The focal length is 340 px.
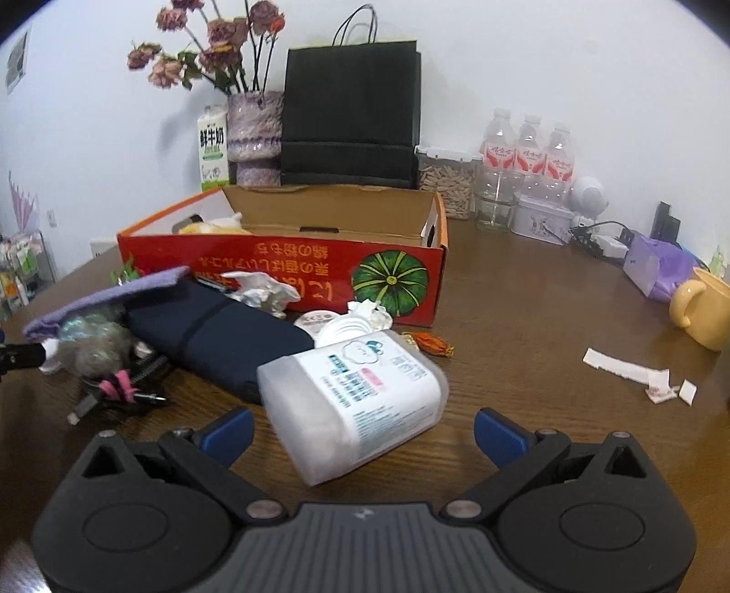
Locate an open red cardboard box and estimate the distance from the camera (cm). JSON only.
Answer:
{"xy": [292, 269], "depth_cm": 26.9}

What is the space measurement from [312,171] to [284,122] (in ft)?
0.387

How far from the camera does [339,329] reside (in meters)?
0.243

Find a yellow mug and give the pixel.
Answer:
(703, 314)

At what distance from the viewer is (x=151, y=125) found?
2.335ft

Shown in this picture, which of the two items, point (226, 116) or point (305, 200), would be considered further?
point (226, 116)

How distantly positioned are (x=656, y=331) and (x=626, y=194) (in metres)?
0.437

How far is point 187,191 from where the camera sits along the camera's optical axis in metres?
0.807

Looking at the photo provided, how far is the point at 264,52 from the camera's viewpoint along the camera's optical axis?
0.514m

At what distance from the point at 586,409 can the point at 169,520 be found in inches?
9.94

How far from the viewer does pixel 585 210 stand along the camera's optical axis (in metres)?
0.535

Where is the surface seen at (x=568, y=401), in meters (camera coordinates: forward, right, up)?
(0.212, 0.148, -0.052)

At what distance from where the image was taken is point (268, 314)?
23.5cm

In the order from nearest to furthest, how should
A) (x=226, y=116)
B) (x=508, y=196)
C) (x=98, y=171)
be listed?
1. (x=508, y=196)
2. (x=226, y=116)
3. (x=98, y=171)

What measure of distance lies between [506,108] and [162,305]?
26.65 inches

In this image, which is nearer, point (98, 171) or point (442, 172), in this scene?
point (442, 172)

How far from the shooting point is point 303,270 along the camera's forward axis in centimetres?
26.9

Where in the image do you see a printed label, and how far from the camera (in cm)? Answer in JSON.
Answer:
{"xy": [356, 401], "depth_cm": 15.2}

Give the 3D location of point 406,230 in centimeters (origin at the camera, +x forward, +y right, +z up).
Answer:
(46.6, 5.7, 14.2)

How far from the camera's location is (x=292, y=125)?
55.4 centimetres
